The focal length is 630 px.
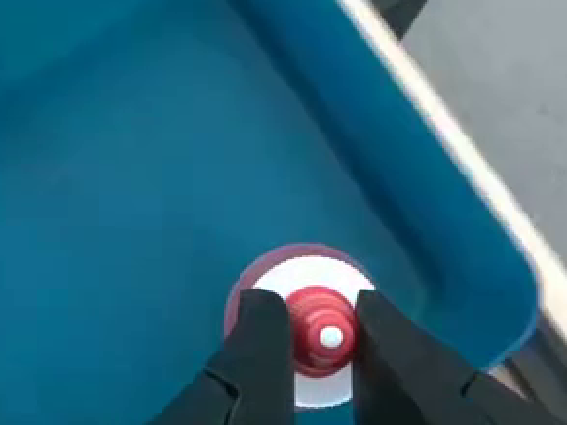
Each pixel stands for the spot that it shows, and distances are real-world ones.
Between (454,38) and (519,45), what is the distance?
0.13 meters

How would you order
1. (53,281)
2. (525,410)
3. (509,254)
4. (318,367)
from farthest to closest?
(53,281) > (509,254) > (318,367) > (525,410)

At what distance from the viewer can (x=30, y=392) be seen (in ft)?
0.74

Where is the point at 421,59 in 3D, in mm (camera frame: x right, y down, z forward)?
(265, -295, 1227)

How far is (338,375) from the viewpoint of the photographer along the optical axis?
0.10 metres

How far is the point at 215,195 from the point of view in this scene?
0.25 meters

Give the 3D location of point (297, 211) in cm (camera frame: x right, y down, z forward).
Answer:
(0.5, 0.0, 24.9)

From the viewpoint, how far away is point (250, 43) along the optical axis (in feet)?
0.84

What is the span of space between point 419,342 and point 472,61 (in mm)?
1242

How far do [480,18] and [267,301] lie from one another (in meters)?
1.28

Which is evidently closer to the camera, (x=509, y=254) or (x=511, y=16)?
(x=509, y=254)

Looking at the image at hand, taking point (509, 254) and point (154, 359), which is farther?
point (154, 359)

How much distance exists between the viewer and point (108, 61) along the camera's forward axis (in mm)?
247

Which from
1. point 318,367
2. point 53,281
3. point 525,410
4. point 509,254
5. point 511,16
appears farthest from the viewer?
point 511,16

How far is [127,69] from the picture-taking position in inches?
9.76

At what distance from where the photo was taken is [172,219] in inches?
9.56

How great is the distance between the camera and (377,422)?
3.17 inches

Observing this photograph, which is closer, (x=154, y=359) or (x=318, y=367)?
(x=318, y=367)

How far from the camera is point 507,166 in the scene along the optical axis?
1.21 metres

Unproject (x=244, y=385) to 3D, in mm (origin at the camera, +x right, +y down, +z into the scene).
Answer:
(-5, 20, 72)

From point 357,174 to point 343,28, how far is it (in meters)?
0.07

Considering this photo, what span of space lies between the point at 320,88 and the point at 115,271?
0.345ft

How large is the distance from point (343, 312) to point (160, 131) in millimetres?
164
